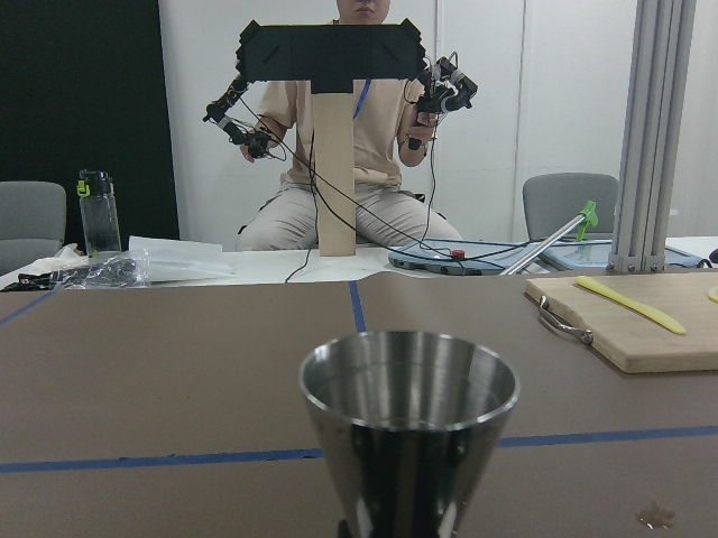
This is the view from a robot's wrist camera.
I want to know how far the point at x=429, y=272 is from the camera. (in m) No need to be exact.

1.1 m

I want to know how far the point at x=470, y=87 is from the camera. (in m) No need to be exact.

1.3 m

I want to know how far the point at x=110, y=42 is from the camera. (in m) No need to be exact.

2.2 m

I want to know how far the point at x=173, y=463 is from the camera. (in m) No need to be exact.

0.3 m

